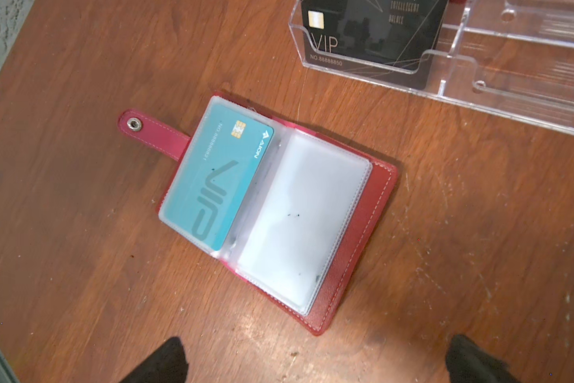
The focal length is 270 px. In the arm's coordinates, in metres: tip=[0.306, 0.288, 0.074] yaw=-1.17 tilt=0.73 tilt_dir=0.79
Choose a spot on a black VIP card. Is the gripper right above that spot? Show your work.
Black VIP card: pixel (371, 12)
Spot straight below the gripper: (349, 312)
Error right in the image ≈ 0.025 m
Error up in the image ≈ 0.151 m
Image right, in the arm's axes = (cos(yaw), sin(yaw)) = (cos(-1.17), sin(-1.17)) = (0.390, -0.921)
Image up, in the arm's axes = (-sin(yaw), cos(yaw)) = (0.921, 0.390)
Move = error right * image right + error up * image up = 0.025 * (0.390, -0.921) + 0.151 * (0.921, 0.390) = (0.149, 0.036) m
Target = tip + move = (0.306, 0.288) + (0.149, 0.036) = (0.455, 0.324) m
Distance to move = sqrt(0.149^2 + 0.036^2) = 0.153 m
Lined up (within 0.02 m)? 0.153 >= 0.02, so no
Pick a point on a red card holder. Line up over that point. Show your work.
Red card holder: pixel (166, 140)
Spot straight below the gripper: (349, 312)
Error right in the image ≈ -0.149 m
Error up in the image ≈ 0.121 m
Image right, in the arm's axes = (cos(yaw), sin(yaw)) = (cos(-1.17), sin(-1.17)) = (0.390, -0.921)
Image up, in the arm's axes = (-sin(yaw), cos(yaw)) = (0.921, 0.390)
Move = error right * image right + error up * image up = -0.149 * (0.390, -0.921) + 0.121 * (0.921, 0.390) = (0.053, 0.184) m
Target = tip + move = (0.306, 0.288) + (0.053, 0.184) = (0.359, 0.472) m
Distance to move = sqrt(0.053^2 + 0.184^2) = 0.191 m
Lined up to begin with (within 0.02 m)? 0.191 >= 0.02, so no
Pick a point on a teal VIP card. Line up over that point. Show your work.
Teal VIP card: pixel (224, 154)
Spot straight below the gripper: (349, 312)
Error right in the image ≈ -0.082 m
Error up in the image ≈ 0.097 m
Image right, in the arm's axes = (cos(yaw), sin(yaw)) = (cos(-1.17), sin(-1.17)) = (0.390, -0.921)
Image up, in the arm's axes = (-sin(yaw), cos(yaw)) = (0.921, 0.390)
Move = error right * image right + error up * image up = -0.082 * (0.390, -0.921) + 0.097 * (0.921, 0.390) = (0.057, 0.113) m
Target = tip + move = (0.306, 0.288) + (0.057, 0.113) = (0.363, 0.401) m
Distance to move = sqrt(0.057^2 + 0.113^2) = 0.127 m
Lined up to begin with (within 0.02 m)? 0.127 >= 0.02, so no
